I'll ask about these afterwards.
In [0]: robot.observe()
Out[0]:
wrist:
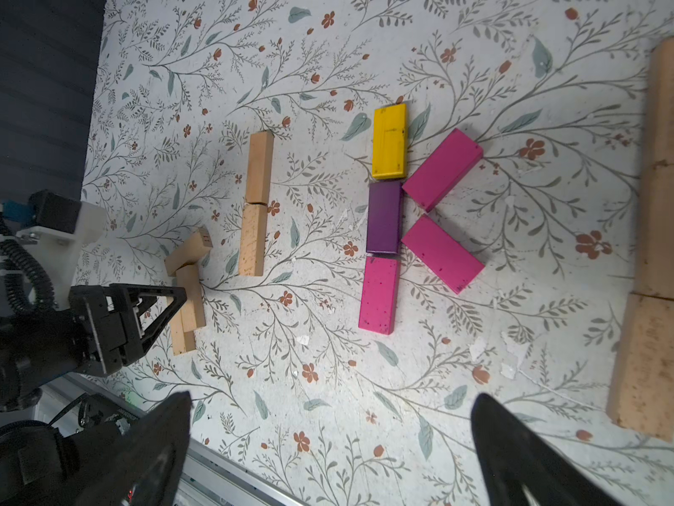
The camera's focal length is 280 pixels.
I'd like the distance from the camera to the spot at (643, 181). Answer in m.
0.186 metres
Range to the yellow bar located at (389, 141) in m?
0.253 metres
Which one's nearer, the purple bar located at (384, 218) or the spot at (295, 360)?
the purple bar located at (384, 218)
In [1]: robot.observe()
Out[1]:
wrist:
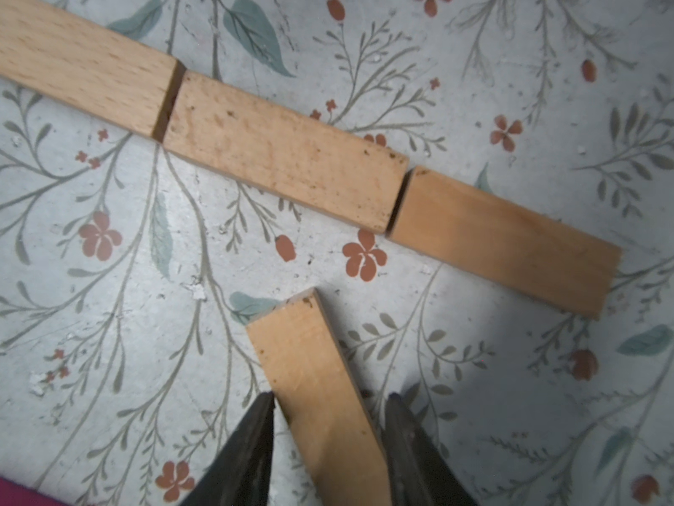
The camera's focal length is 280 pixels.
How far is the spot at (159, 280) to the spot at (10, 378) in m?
0.063 metres
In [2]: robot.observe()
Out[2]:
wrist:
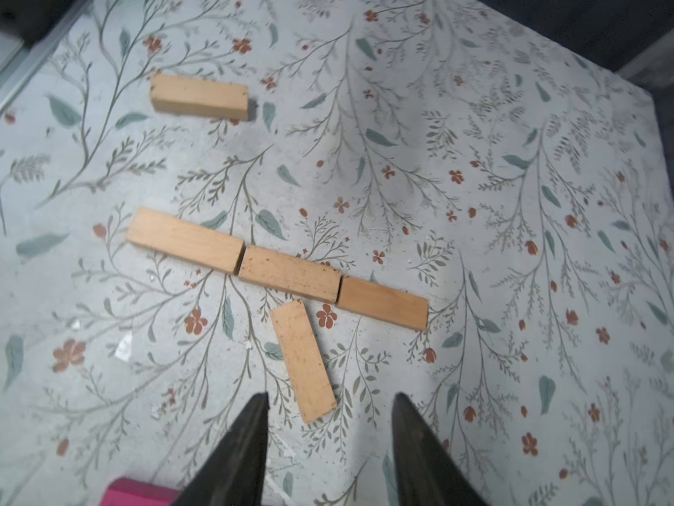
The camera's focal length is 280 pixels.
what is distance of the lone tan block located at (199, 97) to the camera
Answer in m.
0.236 metres
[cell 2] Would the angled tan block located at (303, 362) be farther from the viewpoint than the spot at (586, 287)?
no
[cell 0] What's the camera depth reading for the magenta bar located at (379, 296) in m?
0.247 metres
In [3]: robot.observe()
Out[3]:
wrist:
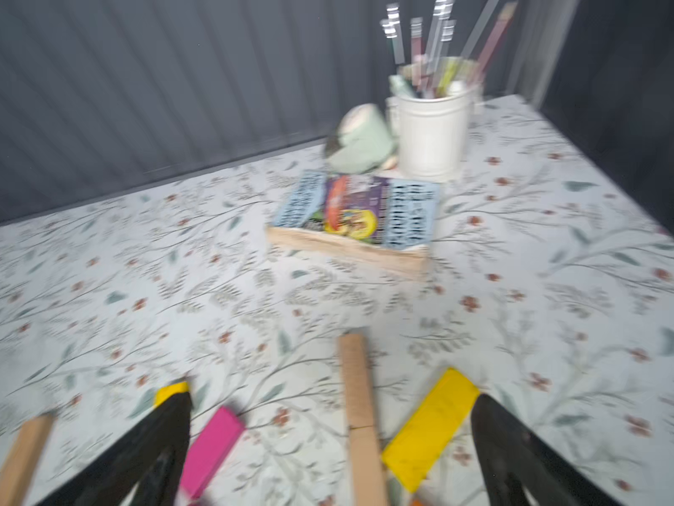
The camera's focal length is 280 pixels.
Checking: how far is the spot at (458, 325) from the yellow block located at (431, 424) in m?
0.093 metres
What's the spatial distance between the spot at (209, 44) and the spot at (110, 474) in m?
0.484 metres
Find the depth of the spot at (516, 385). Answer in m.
0.246 metres
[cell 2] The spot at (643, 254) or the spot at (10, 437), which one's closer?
the spot at (10, 437)
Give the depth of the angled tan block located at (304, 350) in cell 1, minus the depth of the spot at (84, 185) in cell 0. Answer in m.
-0.429 metres
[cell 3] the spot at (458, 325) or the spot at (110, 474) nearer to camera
the spot at (110, 474)
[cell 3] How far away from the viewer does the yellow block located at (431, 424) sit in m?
0.228 metres
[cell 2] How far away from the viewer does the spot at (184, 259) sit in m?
0.201 metres
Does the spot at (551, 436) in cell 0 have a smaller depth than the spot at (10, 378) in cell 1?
no
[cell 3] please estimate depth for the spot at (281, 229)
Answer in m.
0.349 metres
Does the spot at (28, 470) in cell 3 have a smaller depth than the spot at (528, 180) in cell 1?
no
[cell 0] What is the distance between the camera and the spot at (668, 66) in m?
0.177 metres
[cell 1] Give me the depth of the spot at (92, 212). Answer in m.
0.101 metres
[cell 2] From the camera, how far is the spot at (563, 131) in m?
0.378 metres
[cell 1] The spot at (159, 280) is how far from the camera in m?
0.103 metres
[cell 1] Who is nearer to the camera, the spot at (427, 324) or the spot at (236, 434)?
the spot at (236, 434)
